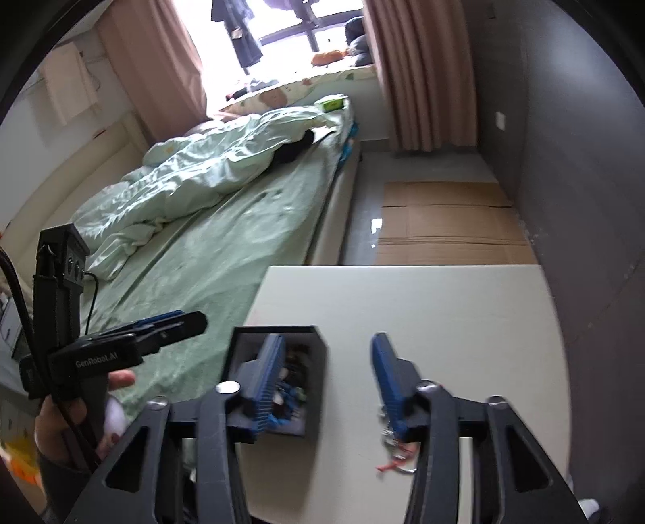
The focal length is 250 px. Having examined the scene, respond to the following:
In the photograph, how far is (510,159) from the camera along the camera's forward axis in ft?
2.783

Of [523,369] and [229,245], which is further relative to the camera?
[229,245]

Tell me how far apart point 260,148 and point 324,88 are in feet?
3.405

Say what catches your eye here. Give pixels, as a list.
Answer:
- box (278,329)

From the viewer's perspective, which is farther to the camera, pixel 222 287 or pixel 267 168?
pixel 267 168

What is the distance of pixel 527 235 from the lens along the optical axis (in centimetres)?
80.0

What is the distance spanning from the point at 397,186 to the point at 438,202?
264mm

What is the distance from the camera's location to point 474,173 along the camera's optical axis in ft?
3.850

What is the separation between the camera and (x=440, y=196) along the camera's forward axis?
1.117 meters

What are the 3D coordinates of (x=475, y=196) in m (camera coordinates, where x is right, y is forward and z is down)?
(0.758, 1.048, -0.410)

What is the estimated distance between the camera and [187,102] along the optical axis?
130.6cm

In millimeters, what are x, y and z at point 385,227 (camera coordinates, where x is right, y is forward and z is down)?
(265, 1071, -220)

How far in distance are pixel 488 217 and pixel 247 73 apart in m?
2.661

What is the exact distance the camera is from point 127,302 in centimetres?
48.3

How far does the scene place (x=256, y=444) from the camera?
232mm

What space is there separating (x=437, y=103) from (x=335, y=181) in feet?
3.052

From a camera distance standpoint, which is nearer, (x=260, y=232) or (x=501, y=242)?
(x=260, y=232)

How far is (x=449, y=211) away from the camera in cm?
103.1
